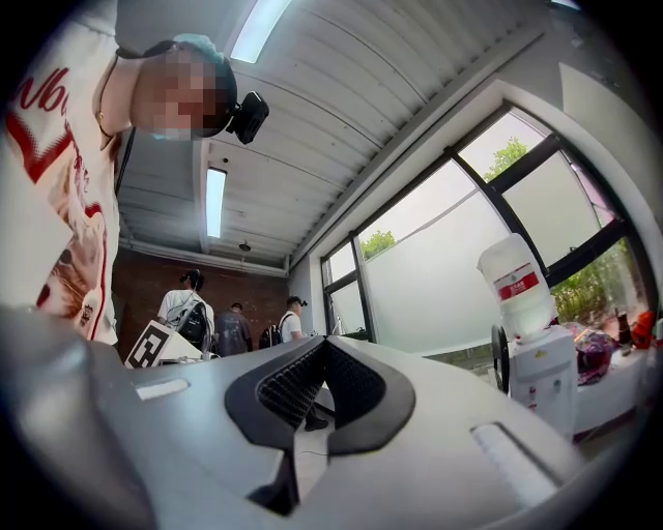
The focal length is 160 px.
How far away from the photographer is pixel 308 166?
163.0 cm

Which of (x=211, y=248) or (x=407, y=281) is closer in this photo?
(x=407, y=281)

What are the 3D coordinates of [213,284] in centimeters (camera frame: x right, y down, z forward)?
(-224.5, 50.1, 260.0)

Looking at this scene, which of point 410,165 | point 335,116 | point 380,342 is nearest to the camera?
point 335,116

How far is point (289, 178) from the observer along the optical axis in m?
1.743

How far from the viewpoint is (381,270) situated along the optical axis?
6.008ft

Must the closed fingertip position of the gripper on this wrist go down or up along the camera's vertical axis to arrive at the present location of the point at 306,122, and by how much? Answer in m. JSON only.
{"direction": "up", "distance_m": 1.336}

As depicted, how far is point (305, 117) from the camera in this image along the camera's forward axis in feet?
3.788

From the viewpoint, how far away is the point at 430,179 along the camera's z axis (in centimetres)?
141.9

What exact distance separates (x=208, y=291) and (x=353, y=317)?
2.656 metres

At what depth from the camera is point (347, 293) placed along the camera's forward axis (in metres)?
2.330

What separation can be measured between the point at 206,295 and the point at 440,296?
11.574 ft

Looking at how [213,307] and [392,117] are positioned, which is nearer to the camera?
[392,117]

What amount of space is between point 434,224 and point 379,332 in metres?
1.324

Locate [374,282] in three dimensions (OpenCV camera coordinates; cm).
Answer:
(54.9, 29.8, 190.4)

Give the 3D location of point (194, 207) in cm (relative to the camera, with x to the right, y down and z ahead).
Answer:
(-197.6, -73.7, 179.4)

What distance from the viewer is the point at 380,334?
5.458ft

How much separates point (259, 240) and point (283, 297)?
134.6 centimetres

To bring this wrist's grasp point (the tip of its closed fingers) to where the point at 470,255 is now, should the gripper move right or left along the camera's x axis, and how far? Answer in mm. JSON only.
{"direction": "right", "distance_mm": 1151}

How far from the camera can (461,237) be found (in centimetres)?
111.2

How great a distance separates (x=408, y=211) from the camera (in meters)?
1.628

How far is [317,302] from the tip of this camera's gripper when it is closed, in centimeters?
250.0

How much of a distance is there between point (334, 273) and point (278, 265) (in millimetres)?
1511

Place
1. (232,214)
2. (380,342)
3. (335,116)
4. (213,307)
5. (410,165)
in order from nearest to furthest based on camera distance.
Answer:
1. (335,116)
2. (410,165)
3. (380,342)
4. (232,214)
5. (213,307)

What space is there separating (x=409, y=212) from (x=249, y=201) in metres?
2.044

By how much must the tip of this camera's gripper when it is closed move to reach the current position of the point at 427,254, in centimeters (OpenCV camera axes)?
(94.3, -9.3, 127.1)

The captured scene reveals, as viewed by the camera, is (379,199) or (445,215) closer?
(445,215)
